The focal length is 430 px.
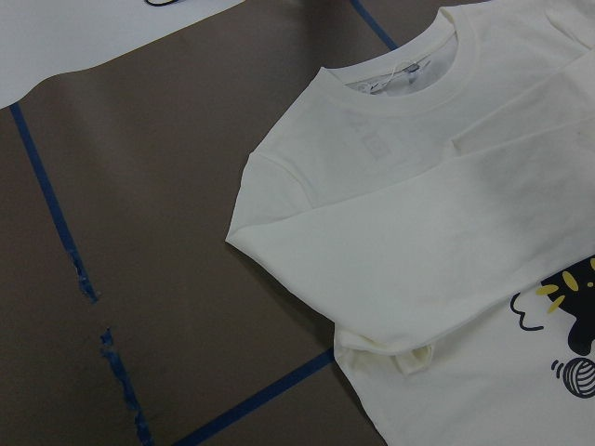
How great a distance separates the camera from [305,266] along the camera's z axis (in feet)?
1.265

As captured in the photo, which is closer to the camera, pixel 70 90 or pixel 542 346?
pixel 542 346

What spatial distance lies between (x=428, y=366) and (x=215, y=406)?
175 mm

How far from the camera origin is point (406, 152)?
43.2 centimetres

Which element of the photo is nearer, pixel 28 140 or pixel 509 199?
pixel 509 199

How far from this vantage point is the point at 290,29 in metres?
0.503

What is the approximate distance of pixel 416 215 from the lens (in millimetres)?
403

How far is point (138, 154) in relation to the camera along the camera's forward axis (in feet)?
1.449

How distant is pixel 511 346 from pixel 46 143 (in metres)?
0.486

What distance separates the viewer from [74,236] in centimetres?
40.8

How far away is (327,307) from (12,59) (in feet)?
1.990

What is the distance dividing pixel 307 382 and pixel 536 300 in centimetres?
20.9

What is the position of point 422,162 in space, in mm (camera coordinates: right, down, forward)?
(123, -63, 427)

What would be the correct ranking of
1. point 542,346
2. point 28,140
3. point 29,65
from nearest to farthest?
point 542,346, point 28,140, point 29,65

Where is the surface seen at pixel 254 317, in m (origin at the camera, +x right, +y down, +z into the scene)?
(-0.038, 0.079, 0.374)

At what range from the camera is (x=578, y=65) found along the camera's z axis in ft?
1.539

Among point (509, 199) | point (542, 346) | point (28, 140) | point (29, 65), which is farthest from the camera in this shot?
point (29, 65)

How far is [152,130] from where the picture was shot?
0.453 metres

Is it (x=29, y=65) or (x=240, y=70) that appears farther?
(x=29, y=65)

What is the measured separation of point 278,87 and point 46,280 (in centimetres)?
29.8

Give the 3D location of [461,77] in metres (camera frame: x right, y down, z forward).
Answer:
(0.177, -0.160, 0.467)

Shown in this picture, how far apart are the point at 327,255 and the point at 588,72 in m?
0.353

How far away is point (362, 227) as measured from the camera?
0.402 meters
